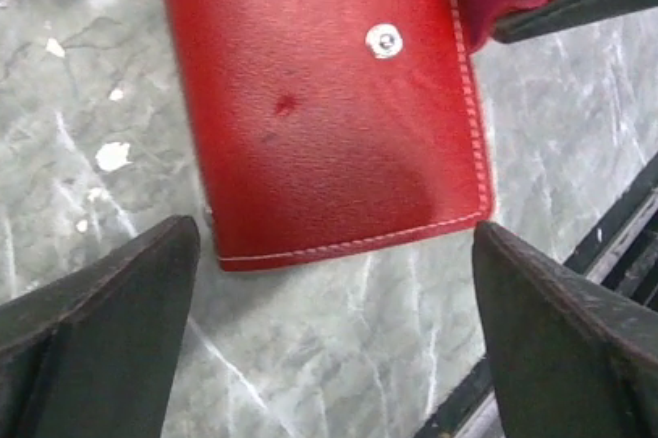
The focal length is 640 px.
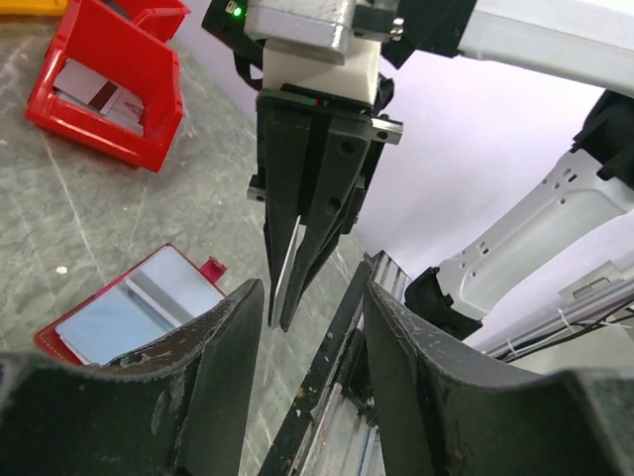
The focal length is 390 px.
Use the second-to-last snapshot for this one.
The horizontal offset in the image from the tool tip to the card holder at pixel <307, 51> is 1.0 centimetres to the left.
